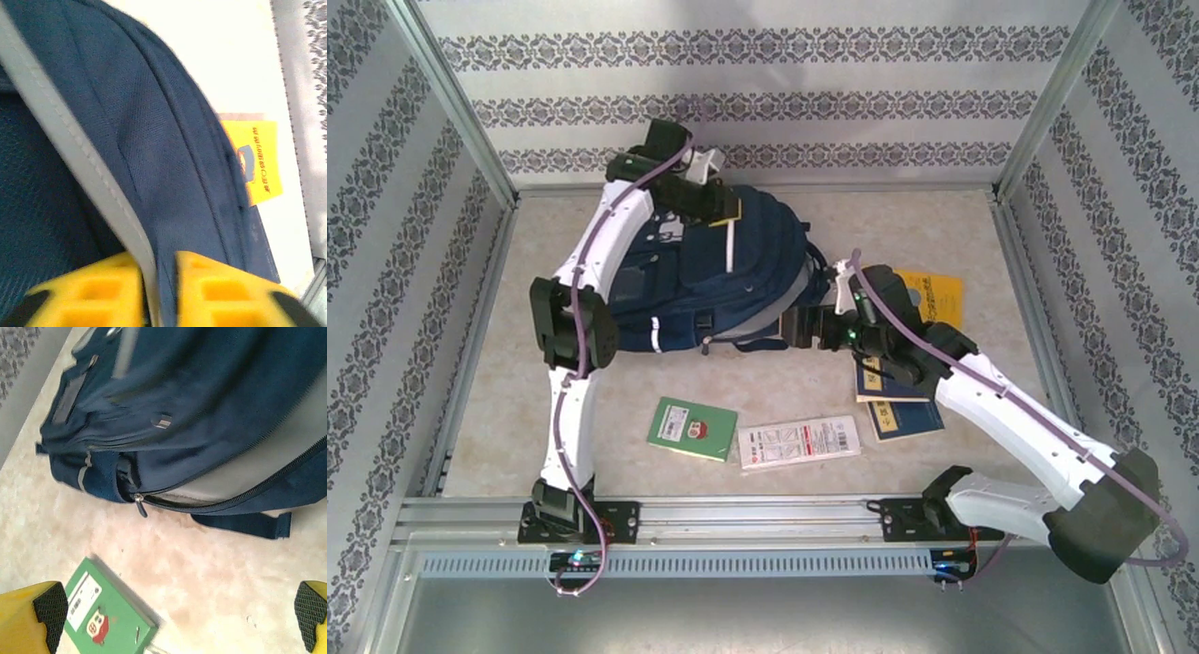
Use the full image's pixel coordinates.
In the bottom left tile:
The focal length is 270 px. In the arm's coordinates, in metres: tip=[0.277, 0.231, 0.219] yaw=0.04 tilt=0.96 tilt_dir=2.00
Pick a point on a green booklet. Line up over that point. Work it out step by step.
Green booklet: at (105, 616)
Where the gripper would land: (281, 604)
Offset right in the picture ~ -0.208 m
Offset up in the picture ~ -0.013 m
Picture right, in the arm's axes = (cos(yaw), sin(yaw)) = (cos(0.04), sin(0.04)) = (0.999, 0.040)
Picture up, in the arm's axes = (-sin(yaw), cos(yaw)) = (-0.040, 0.999)
Move = offset right * picture right + offset up * picture up = -0.208 * (0.999, 0.040) + (-0.013) * (-0.040, 0.999) = (-0.207, -0.021) m
New position = tip + move = (0.277, 0.231) + (-0.207, -0.021) = (0.070, 0.210) m
Length of the move = sqrt((-0.207)**2 + (-0.021)**2) = 0.208 m
Lined up already (within 0.02 m)? 0.208 >= 0.02, so no
